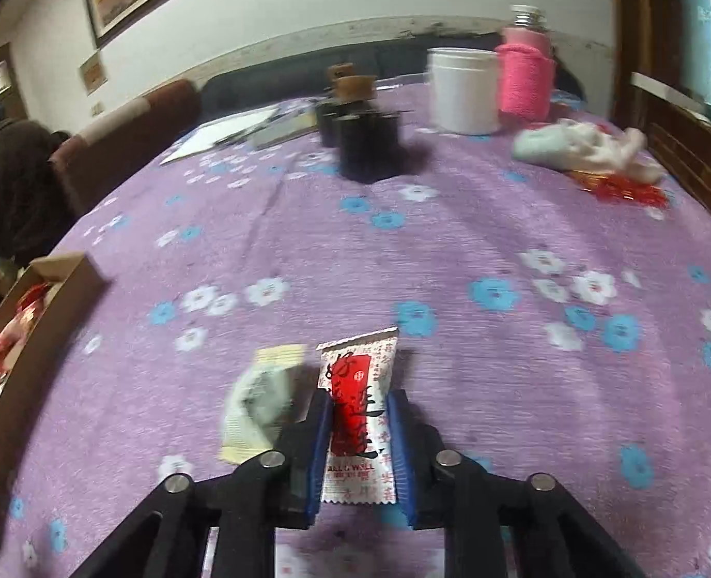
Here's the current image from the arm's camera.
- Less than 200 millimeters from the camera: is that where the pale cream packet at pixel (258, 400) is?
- Yep
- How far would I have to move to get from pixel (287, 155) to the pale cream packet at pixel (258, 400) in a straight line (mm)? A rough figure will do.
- 304 millimeters
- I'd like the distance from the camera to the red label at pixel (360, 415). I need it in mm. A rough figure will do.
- 111 millimeters
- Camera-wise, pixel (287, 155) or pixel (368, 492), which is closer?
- Pixel (368, 492)
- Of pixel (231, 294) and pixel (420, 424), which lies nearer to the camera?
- Pixel (420, 424)
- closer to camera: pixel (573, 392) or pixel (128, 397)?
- Pixel (573, 392)
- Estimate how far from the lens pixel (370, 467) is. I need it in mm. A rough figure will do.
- 101 millimeters
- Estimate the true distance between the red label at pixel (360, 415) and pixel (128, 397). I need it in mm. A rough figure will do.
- 140 millimeters
